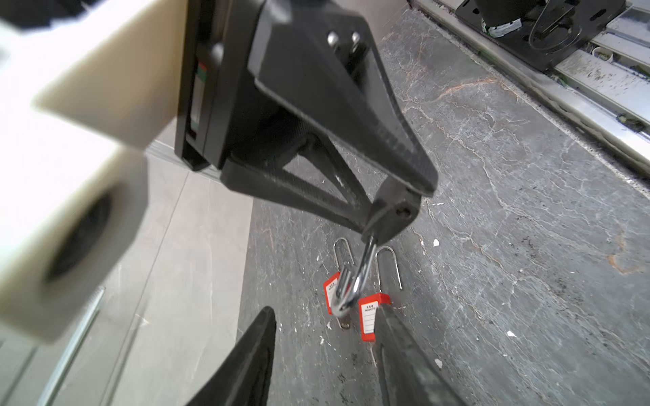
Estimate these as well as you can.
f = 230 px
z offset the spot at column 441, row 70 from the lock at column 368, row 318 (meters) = 0.077
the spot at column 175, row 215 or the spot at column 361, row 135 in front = spot at column 361, row 135
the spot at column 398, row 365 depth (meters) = 0.066
